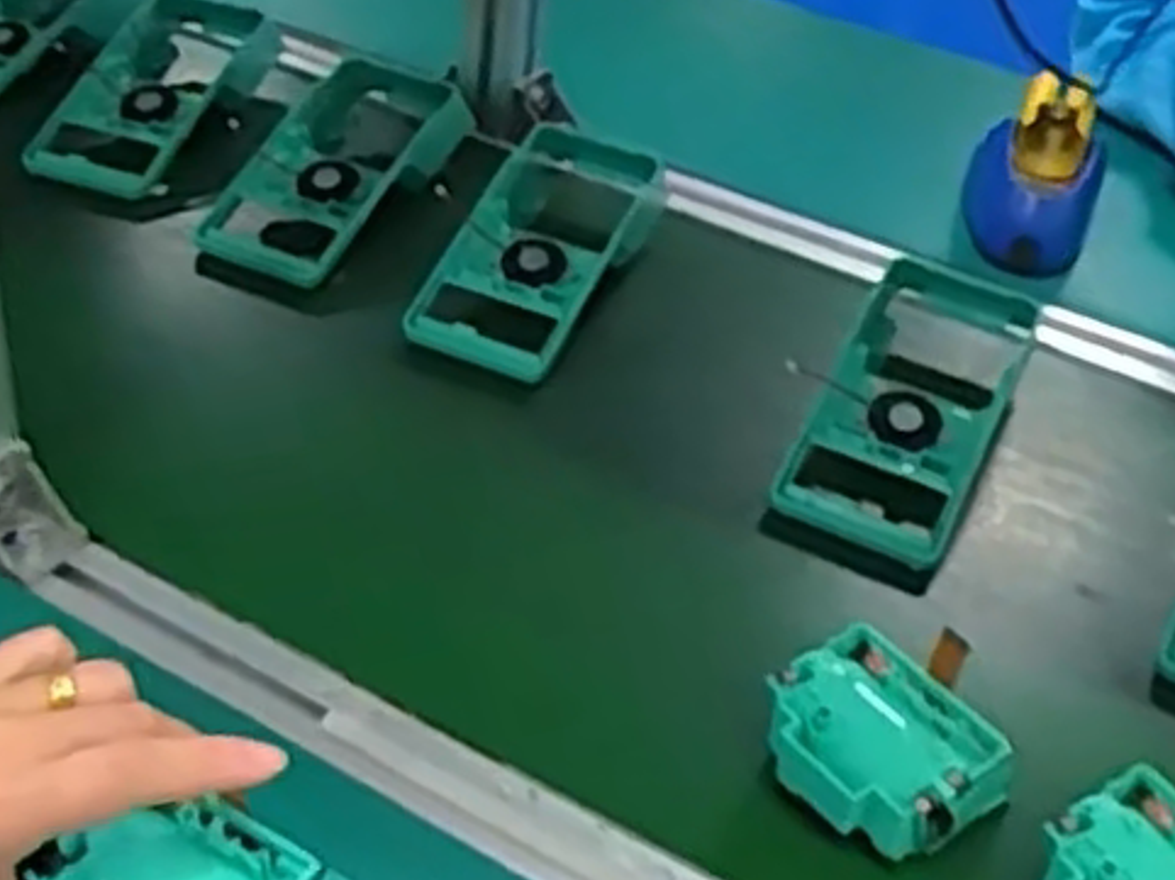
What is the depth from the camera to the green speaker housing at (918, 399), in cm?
77.5
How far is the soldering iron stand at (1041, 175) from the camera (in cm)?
93.8
